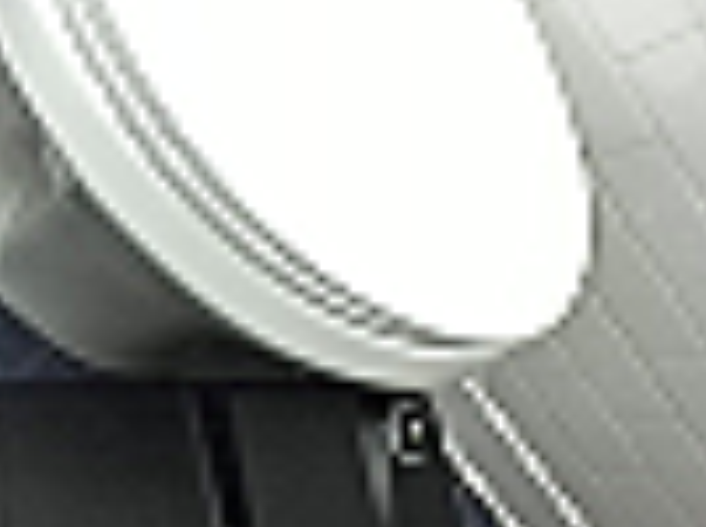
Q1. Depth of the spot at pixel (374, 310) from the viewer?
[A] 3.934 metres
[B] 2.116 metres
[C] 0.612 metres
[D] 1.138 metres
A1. [C] 0.612 metres

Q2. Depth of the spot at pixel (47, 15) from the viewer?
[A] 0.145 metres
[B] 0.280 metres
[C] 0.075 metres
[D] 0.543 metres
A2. [D] 0.543 metres

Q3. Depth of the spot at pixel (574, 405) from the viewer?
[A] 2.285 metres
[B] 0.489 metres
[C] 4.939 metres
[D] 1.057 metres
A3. [D] 1.057 metres

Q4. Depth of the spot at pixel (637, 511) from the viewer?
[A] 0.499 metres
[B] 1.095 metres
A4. [B] 1.095 metres

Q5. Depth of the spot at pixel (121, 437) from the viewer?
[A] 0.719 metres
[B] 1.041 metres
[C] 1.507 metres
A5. [A] 0.719 metres

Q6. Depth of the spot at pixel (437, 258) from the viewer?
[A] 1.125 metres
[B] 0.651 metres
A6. [B] 0.651 metres

